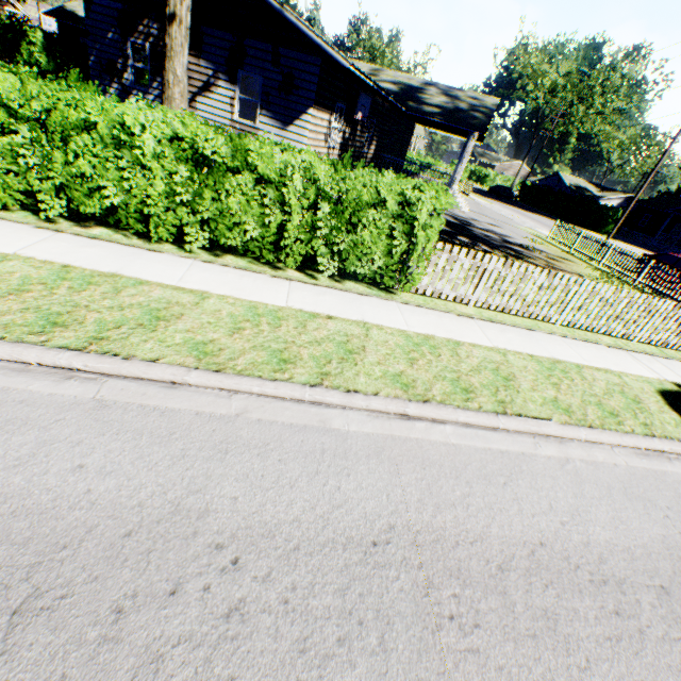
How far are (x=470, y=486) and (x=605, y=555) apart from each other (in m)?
1.38

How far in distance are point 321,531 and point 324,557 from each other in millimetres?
200

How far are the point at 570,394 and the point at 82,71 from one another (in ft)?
87.5

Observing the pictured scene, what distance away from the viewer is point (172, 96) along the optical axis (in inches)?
388

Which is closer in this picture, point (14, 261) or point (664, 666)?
point (664, 666)

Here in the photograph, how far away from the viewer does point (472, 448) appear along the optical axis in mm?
4191

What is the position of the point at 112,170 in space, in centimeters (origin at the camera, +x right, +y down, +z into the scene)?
(-397, -296, 593)

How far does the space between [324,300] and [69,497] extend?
4.55 metres

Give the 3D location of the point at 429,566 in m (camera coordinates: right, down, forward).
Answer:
(0.74, 1.89, 2.85)

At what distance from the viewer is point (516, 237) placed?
801 inches

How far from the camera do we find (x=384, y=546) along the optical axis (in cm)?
290

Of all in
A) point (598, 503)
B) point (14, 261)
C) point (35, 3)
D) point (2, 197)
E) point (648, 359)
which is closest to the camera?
point (598, 503)

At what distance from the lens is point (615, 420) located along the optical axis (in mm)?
5391

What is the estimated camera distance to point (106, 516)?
2.54 metres

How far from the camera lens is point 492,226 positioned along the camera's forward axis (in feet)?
71.9

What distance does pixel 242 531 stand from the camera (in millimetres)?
2703

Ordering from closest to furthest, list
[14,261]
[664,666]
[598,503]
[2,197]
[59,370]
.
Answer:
[664,666], [59,370], [598,503], [14,261], [2,197]

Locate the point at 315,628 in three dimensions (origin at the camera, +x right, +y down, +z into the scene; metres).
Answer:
(-0.17, 1.95, 2.31)

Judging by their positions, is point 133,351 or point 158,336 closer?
point 133,351

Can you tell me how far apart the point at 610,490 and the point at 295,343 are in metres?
4.42

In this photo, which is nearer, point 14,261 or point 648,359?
point 14,261

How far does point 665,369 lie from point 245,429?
31.5 feet

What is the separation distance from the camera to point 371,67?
2302 centimetres
